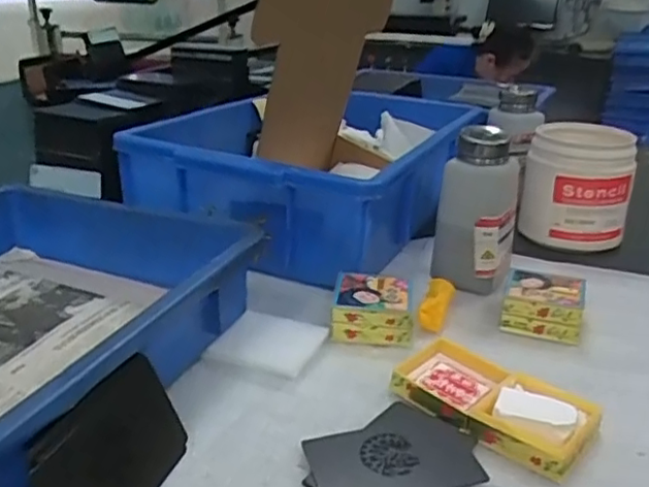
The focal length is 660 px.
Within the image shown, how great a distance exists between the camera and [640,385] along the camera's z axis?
404mm

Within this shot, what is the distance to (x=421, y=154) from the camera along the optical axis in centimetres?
56.0

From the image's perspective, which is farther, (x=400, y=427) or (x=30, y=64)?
(x=30, y=64)

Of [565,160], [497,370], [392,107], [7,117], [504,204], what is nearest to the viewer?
[497,370]

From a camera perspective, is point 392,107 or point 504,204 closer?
point 504,204

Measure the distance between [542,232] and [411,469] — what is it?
33.7 cm

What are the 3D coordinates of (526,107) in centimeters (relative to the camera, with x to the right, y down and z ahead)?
(20.6, -13.8, 66.9)

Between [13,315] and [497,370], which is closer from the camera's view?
[497,370]

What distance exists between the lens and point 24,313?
0.450 m

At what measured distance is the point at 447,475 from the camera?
1.082 ft

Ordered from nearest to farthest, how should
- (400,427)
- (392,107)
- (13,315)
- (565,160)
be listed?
(400,427)
(13,315)
(565,160)
(392,107)

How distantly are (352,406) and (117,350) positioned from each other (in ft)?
0.465

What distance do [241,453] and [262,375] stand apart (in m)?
0.067

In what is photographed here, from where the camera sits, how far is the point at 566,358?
440 mm

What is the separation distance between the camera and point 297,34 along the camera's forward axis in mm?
641

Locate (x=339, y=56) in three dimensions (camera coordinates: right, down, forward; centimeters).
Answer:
(1.5, -18.0, 63.0)

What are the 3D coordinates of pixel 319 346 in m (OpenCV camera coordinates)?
(-0.003, 0.067, 0.430)

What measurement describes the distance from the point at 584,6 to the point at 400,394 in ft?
7.574

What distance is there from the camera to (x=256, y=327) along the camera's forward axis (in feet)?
1.482

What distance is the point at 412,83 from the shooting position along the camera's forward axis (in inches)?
36.90

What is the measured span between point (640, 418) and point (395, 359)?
14.7 centimetres

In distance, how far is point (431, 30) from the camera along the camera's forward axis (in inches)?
105.43

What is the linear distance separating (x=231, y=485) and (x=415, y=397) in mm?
117
